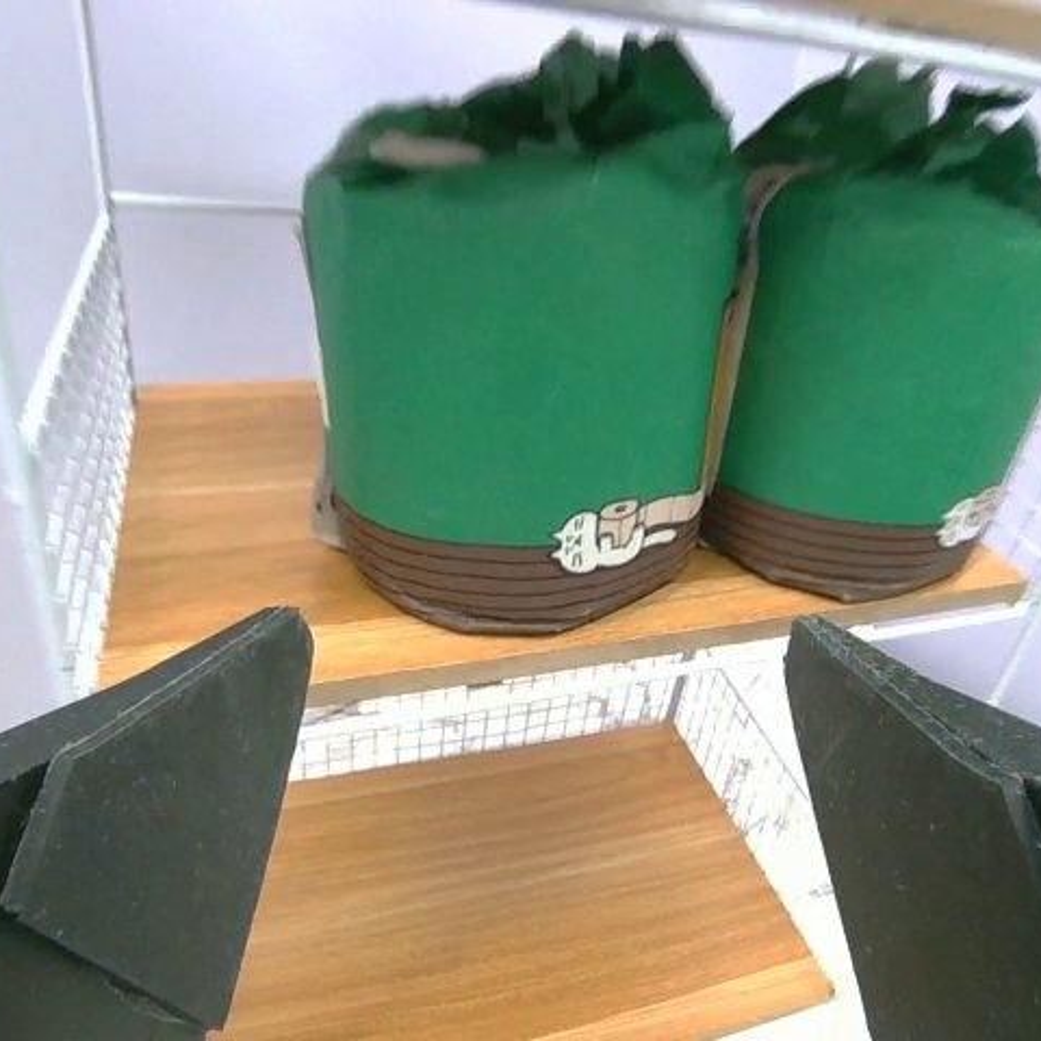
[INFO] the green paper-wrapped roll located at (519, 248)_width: 9.9 centimetres
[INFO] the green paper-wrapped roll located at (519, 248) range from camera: 17.4 centimetres
